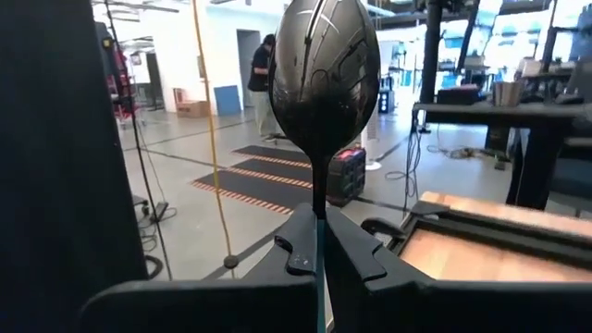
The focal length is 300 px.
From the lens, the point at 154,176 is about 3.24 meters away.
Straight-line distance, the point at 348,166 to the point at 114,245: 1.71 meters.
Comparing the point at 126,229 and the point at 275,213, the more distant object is the point at 275,213.
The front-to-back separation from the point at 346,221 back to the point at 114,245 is 1.09 meters.
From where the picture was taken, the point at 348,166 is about 2.42 meters away.
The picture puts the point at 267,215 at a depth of 2.36 meters.
